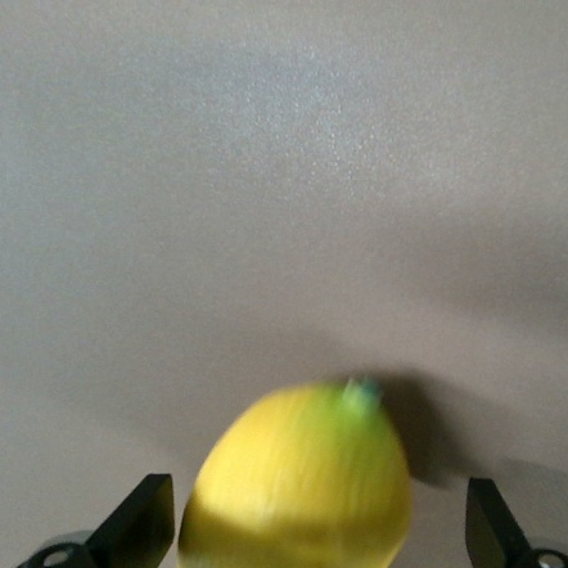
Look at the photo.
Question: Quick one: lateral offset from the jaws to the lemon at [298, 513]? Give it in cm.
Answer: 0.2 cm left

Question: How far away from the viewer does the lemon at [298, 513] sit? Give it in cm.
Answer: 11.6 cm

